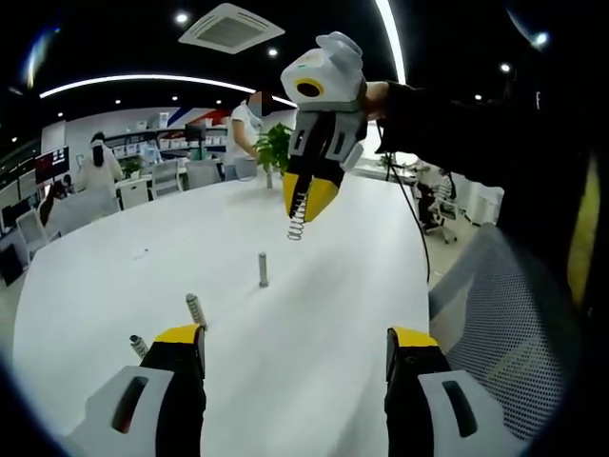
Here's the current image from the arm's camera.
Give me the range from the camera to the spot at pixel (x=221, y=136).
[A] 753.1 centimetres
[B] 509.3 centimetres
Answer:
[B] 509.3 centimetres
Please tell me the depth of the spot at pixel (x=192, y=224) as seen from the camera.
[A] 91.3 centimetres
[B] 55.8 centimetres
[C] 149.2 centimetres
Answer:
[B] 55.8 centimetres
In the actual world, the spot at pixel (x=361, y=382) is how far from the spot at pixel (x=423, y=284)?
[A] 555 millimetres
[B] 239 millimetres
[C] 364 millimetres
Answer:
[B] 239 millimetres
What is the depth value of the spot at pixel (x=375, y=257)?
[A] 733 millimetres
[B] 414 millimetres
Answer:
[B] 414 millimetres
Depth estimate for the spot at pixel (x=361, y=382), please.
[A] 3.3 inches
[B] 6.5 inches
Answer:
[B] 6.5 inches
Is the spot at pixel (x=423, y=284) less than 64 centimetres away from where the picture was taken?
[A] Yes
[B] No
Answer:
[A] Yes
